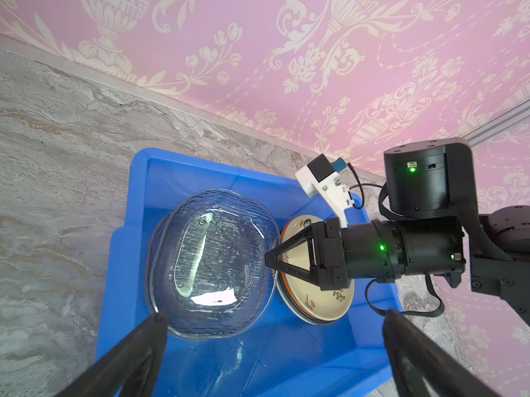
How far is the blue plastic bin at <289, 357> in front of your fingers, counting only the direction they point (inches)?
approximately 4.4 inches
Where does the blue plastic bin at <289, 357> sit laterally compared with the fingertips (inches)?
0.8 inches to the right
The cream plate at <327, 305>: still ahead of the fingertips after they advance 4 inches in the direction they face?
yes
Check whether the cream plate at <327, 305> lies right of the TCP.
yes
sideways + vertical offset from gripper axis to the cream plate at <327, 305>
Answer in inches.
3.1 inches to the right, 7.9 inches down
